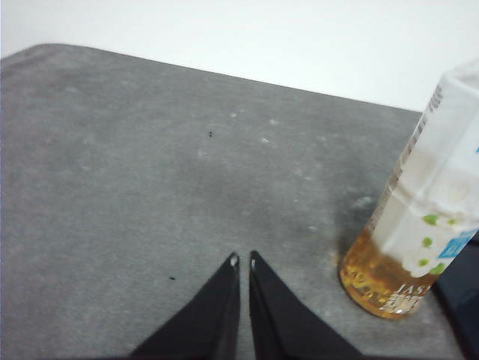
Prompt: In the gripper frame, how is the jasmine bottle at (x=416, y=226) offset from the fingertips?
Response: Right 0.106 m, down 0.031 m, forward 0.086 m.

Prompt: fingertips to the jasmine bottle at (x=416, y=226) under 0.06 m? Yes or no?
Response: No.

